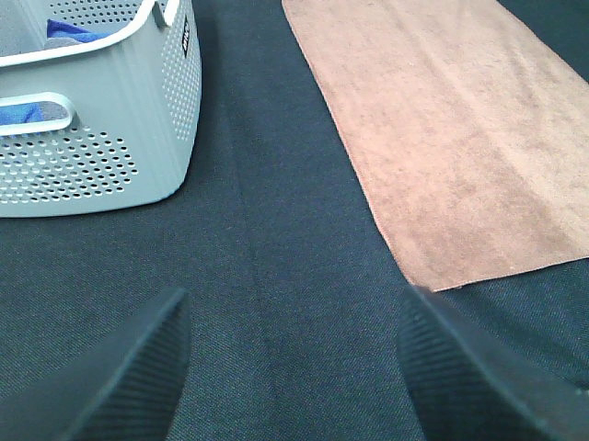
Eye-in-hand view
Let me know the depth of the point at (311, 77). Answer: Estimated at 604 millimetres.
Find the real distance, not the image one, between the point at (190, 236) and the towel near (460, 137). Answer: I'd say 318 millimetres.
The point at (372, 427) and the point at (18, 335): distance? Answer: approx 297 millimetres
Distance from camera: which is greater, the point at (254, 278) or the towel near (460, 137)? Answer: The farther one is the towel near (460, 137).
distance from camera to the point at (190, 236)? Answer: 444 millimetres, roughly.
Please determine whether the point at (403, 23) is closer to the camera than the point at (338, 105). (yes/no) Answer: No
